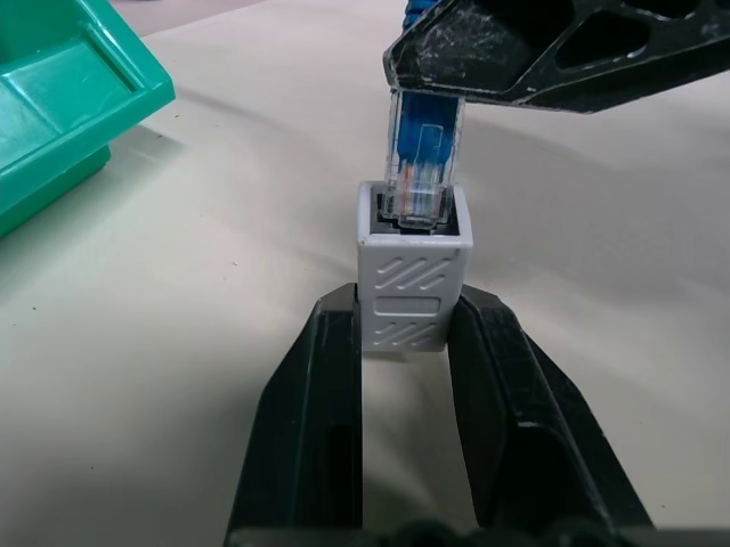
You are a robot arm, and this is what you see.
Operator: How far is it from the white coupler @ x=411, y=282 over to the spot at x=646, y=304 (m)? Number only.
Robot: 0.081
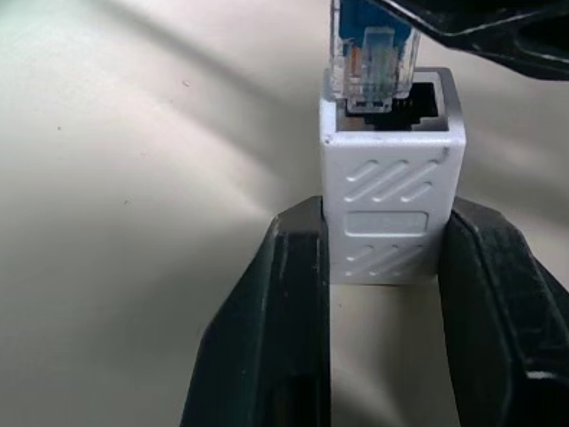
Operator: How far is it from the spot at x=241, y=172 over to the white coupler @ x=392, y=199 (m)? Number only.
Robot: 0.042
